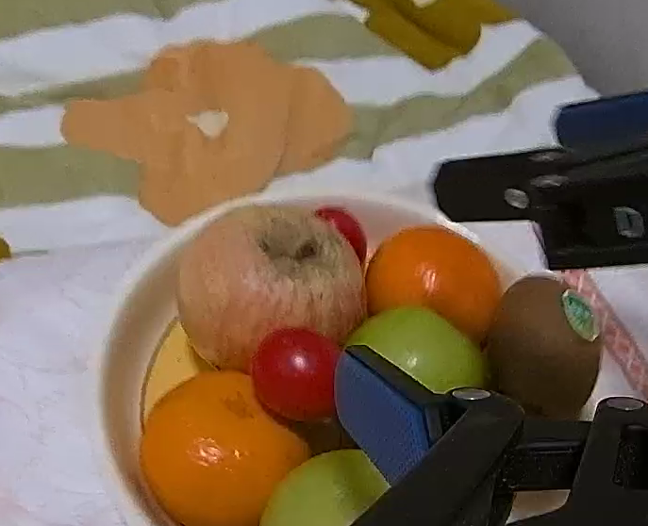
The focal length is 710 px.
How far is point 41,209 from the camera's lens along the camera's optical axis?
559mm

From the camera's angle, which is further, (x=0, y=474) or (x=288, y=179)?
(x=288, y=179)

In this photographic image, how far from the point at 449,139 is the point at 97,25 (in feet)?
1.287

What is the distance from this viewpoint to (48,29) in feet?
2.250

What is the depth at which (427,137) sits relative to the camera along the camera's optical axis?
68.6cm

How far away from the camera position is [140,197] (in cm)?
59.5

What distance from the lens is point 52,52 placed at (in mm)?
680

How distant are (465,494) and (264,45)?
70.6 cm

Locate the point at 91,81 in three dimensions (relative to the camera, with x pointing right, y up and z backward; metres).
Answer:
(-0.237, 0.188, -0.681)

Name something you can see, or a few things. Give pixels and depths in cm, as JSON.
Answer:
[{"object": "cream bowl", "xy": [133, 329], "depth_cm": 27.0}, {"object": "kiwi", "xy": [543, 343], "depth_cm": 24.3}, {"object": "apple", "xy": [265, 282], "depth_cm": 24.1}]

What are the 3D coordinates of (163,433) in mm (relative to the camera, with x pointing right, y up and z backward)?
(-51, -57, -223)

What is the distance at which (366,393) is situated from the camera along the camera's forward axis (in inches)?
5.33

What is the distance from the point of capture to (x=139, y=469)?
23.4cm

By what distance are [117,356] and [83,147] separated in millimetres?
409

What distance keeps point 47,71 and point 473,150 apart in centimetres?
44.1

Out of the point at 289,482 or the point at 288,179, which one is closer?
the point at 289,482

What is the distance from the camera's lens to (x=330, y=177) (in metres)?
0.655

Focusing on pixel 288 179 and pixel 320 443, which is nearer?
pixel 320 443
